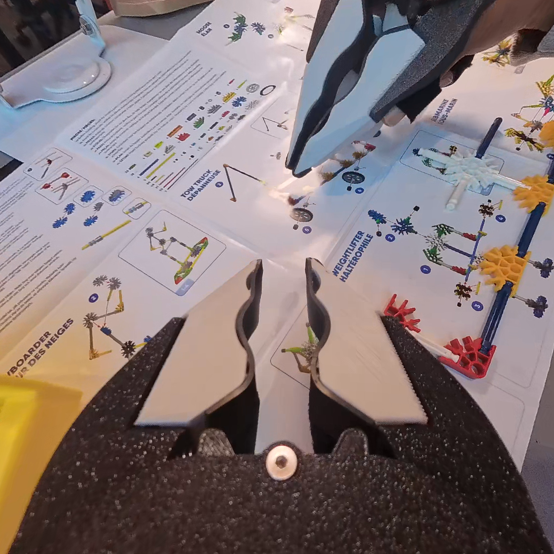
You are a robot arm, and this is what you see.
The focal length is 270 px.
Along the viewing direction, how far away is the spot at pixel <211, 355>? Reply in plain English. The depth is 8.0 cm.
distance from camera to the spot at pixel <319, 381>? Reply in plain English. 7.1 cm, roughly.
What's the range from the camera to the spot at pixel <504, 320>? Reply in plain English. Its depth is about 16.0 cm.
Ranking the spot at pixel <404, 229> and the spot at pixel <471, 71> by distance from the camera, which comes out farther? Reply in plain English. The spot at pixel <471, 71> is the more distant one.
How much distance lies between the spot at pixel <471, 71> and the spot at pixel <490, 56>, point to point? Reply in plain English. Roughly 3.4 cm.
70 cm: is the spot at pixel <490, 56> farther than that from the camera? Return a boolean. False
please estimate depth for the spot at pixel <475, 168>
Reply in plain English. 21.8 cm or so.
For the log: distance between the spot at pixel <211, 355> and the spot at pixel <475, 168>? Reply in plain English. Looks like 25.3 cm.
